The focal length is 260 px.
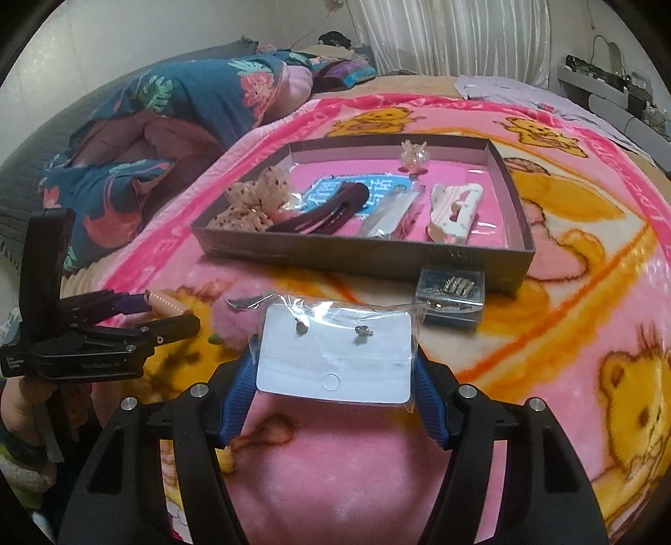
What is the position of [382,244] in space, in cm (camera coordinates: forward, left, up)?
(15.8, -3.1, 1.9)

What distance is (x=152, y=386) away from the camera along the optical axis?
0.509 feet

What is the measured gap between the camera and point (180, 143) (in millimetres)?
488

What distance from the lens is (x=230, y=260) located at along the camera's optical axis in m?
0.243

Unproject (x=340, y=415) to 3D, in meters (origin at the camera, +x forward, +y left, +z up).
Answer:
(0.121, -0.004, -0.074)

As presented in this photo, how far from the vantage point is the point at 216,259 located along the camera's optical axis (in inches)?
9.89

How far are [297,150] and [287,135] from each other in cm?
21.6

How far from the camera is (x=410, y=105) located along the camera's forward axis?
1.741 ft

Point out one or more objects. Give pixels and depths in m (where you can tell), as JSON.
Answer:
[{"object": "clear sachet", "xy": [390, 214]}, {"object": "clear plastic packet", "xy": [336, 356]}, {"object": "small pale glassy trinket", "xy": [413, 159], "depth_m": 0.277}, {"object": "rumpled floral duvet", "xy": [168, 113], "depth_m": 0.385}]

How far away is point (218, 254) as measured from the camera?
0.816 feet

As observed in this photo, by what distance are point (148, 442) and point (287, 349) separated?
0.069m

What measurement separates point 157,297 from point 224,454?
0.147m

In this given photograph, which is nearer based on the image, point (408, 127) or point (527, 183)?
point (527, 183)

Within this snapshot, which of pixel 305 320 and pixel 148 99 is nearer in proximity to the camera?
pixel 305 320

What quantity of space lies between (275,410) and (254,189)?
209 millimetres

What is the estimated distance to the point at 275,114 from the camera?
65.8cm

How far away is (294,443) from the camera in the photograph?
0.377 ft

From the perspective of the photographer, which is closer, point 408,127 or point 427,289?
point 427,289
